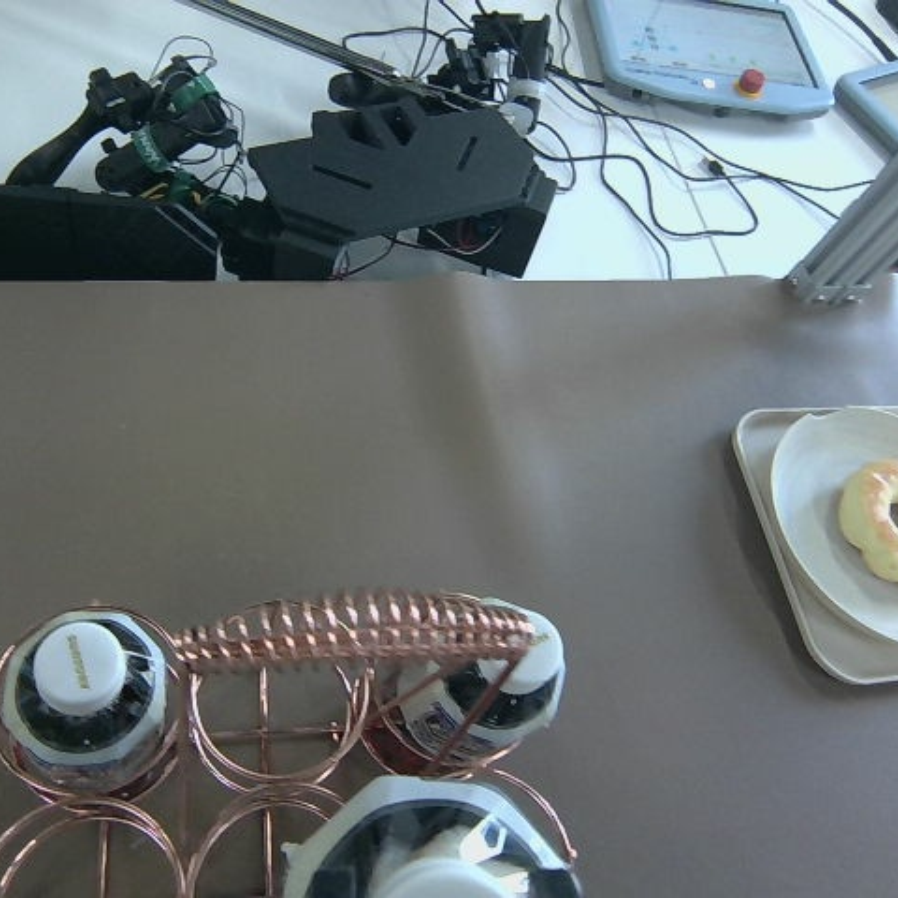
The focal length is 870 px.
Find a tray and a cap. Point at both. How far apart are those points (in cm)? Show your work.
Tray: at (863, 659), depth ≈ 60.8 cm
Cap: at (77, 655), depth ≈ 30.1 cm
Offset in the image plane ≈ 44.9 cm
Depth offset = 60.8 − 30.1 = 30.7 cm
Total distance = √(offset in the image plane² + depth offset²) = √(44.9² + 30.7²) = 54.4 cm
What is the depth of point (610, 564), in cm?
60.9
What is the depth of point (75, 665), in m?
0.299
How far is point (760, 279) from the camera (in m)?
0.779
